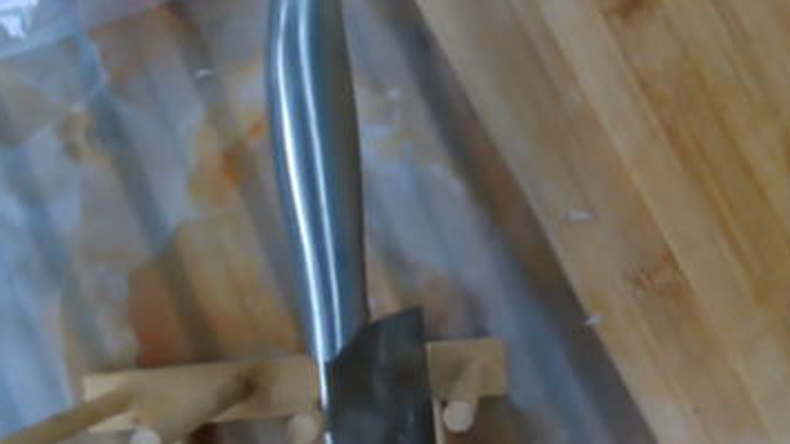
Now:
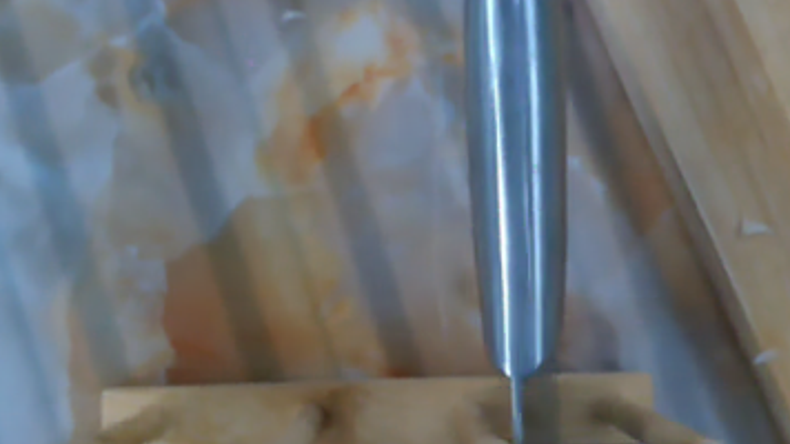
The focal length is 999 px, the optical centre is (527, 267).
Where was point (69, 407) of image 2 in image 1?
[69, 388]
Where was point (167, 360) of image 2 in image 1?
[135, 349]
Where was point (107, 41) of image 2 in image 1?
[68, 108]
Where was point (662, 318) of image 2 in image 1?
[519, 291]
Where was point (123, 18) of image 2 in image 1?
[77, 89]
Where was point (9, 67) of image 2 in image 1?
[0, 136]
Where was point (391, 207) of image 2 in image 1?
hidden
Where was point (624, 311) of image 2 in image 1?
[487, 288]
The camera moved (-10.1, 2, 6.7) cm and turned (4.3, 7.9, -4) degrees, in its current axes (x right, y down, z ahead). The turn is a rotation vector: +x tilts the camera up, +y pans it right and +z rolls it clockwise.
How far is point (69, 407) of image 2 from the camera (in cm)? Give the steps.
Match in image 1: (69, 388)
Lens distortion: small
Without the rotation = (69, 388) rotated by (-4.3, -7.9, 4) degrees = (-128, 437)
Shift in x = -128 - 69 = -197 px
Pixels from centre = -128 - 527 = -655 px
Depth = (focal length * move right - pixels from centre * move ahead) / shift = (999 * (-10.1) - (-655) * 6.7) / (-197) = (-10089.9 - (-4388.5)) / (-197) = -5701.4 / (-197) = 28.9 cm
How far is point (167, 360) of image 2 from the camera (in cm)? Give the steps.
Match in image 1: (135, 349)
Lens distortion: small
Without the rotation = (135, 349) rotated by (-4.3, -7.9, 4) degrees = (-46, 399)
Shift in x = -46 - 167 = -213 px
Pixels from centre = -46 - 527 = -573 px
Depth = (focal length * move right - pixels from centre * move ahead) / shift = (999 * (-10.1) - (-573) * 6.7) / (-213) = (-10089.9 - (-3839.1)) / (-213) = -6250.8 / (-213) = 29.3 cm
